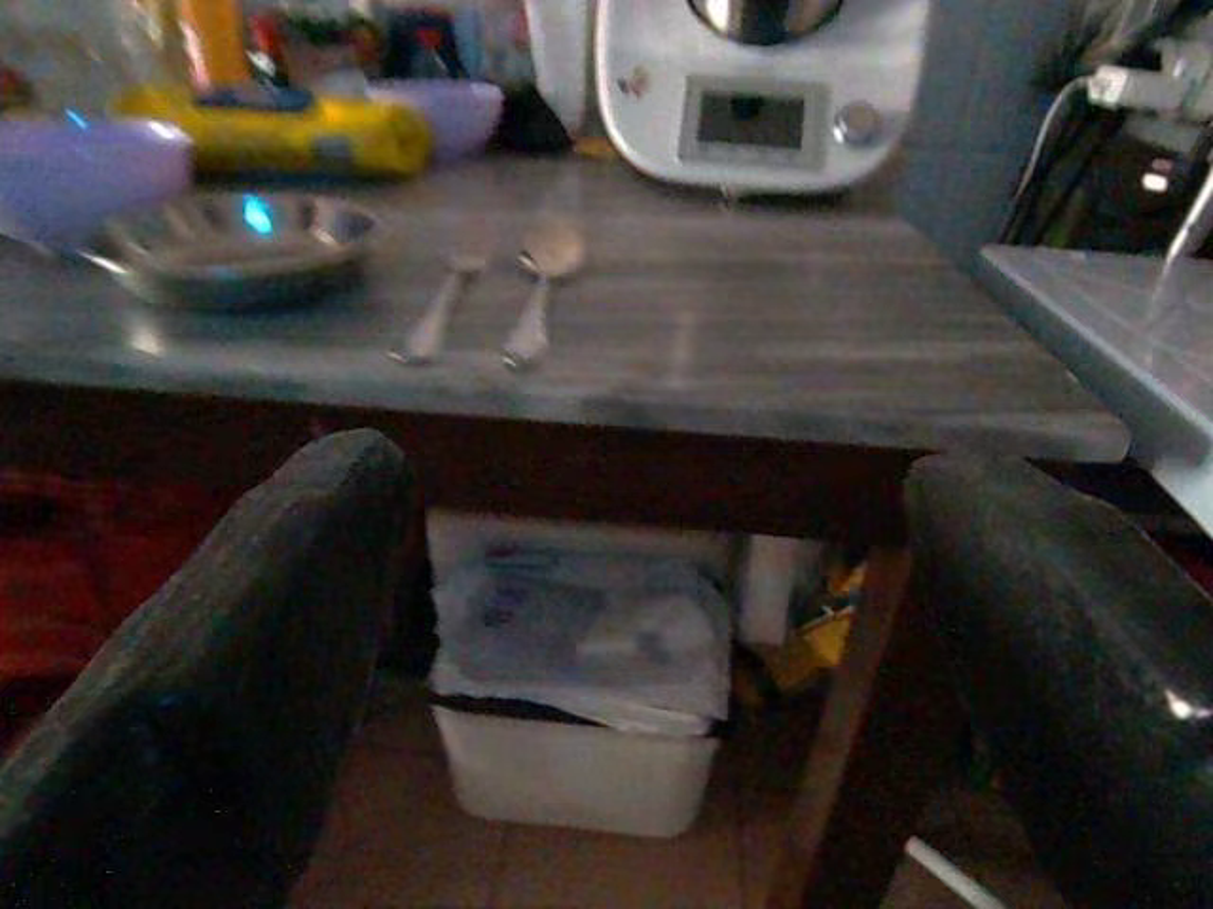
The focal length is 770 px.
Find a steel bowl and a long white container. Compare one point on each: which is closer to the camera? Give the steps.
Steel bowl: pixel (209, 250), depth ≈ 47.3 cm
Long white container: pixel (524, 771), depth ≈ 88.3 cm
Compare the depths: 47.3 < 88.3
Answer: steel bowl
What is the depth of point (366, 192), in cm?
65.4
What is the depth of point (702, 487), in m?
0.382
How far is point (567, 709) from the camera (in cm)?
80.8
